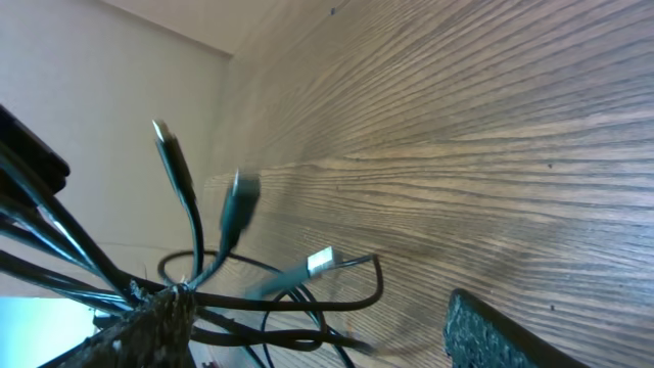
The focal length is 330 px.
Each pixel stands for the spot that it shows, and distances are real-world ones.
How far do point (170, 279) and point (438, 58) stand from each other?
0.955 meters

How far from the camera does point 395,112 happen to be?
29.8 cm

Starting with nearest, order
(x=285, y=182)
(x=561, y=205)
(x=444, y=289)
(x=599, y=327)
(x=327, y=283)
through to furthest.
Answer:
(x=599, y=327)
(x=561, y=205)
(x=444, y=289)
(x=327, y=283)
(x=285, y=182)

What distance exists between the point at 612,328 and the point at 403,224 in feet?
0.457

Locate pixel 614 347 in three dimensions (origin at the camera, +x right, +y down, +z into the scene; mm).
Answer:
(126, 71, 143)

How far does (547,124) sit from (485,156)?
3.9 cm

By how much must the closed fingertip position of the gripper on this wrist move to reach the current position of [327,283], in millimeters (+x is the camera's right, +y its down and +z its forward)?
(3, 69, 246)

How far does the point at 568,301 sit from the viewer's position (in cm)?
16.0

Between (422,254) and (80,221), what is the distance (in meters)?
0.939

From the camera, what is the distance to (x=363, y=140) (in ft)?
1.096

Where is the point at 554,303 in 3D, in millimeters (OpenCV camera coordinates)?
(115, 61, 165)

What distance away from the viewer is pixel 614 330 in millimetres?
144

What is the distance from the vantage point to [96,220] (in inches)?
34.47

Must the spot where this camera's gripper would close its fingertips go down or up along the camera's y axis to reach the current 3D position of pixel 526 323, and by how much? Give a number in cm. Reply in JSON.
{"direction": "down", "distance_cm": 4.0}

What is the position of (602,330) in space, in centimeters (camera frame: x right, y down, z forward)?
(12.4, 6.6, 14.7)

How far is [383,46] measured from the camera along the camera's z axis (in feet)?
1.094

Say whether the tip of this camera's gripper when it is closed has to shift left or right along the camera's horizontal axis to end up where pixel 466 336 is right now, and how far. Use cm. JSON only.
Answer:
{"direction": "right", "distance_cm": 3.5}

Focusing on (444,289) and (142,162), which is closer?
(444,289)

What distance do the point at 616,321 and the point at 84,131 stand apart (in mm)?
1063

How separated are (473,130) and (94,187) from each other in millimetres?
965

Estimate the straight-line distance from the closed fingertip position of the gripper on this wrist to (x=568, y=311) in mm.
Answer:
138

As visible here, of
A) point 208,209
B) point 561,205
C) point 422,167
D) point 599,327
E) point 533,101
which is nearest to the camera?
point 599,327

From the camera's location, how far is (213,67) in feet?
3.404

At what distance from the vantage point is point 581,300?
155 mm

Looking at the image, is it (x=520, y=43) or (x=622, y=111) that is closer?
(x=622, y=111)

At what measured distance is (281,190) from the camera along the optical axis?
0.485m

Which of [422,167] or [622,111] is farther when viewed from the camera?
[422,167]
